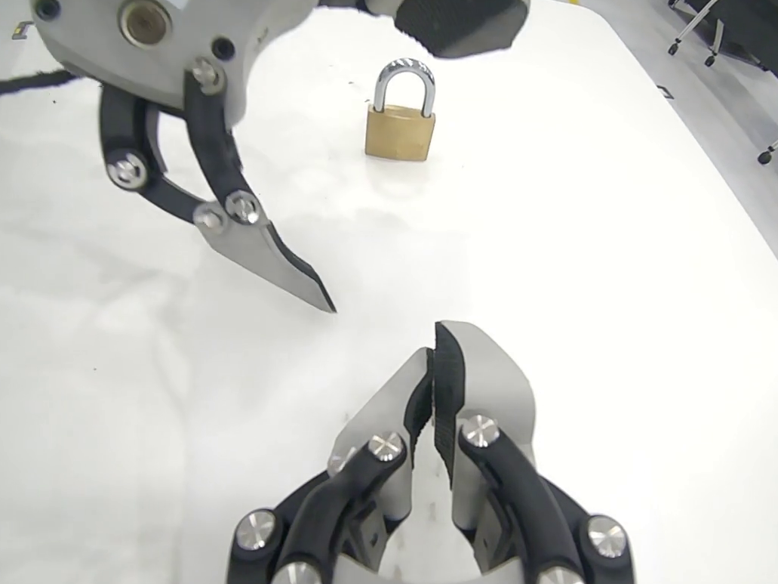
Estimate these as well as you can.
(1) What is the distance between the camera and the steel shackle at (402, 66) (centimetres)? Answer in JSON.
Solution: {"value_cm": 20.5}
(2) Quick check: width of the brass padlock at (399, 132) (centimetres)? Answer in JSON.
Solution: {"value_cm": 4.2}
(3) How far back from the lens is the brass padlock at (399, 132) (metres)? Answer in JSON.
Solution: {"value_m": 0.240}
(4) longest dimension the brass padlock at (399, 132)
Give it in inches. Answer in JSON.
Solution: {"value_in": 2.4}
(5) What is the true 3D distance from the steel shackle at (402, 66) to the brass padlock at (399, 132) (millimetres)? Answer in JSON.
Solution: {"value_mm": 40}
